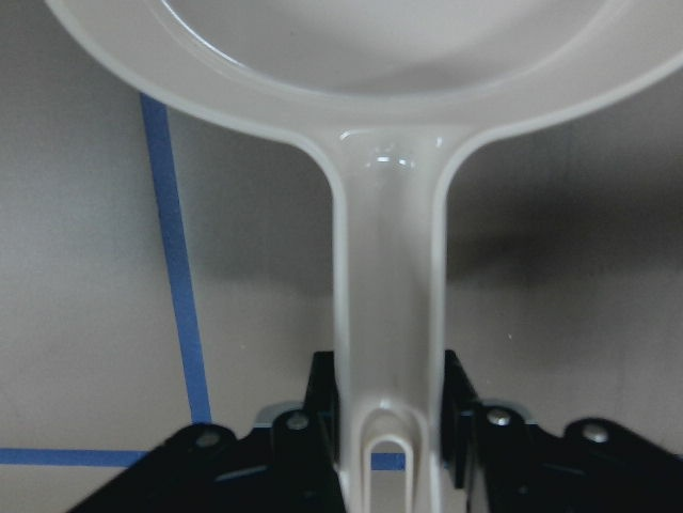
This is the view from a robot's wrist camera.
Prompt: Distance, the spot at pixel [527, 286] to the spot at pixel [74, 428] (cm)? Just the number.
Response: 21.9

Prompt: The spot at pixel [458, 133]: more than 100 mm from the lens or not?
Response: Yes.

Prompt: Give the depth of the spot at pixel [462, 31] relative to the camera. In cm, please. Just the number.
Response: 16.7

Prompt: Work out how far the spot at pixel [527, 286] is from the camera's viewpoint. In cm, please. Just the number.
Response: 20.5

